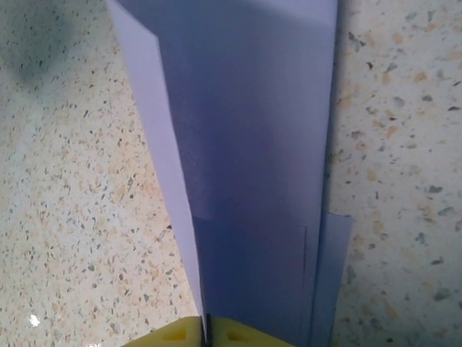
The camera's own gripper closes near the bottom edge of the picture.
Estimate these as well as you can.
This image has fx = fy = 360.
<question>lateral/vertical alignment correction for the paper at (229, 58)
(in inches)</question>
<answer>0.3 to the right, then 2.5 up</answer>
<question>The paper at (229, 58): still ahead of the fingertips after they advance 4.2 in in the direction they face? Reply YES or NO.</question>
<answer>NO</answer>
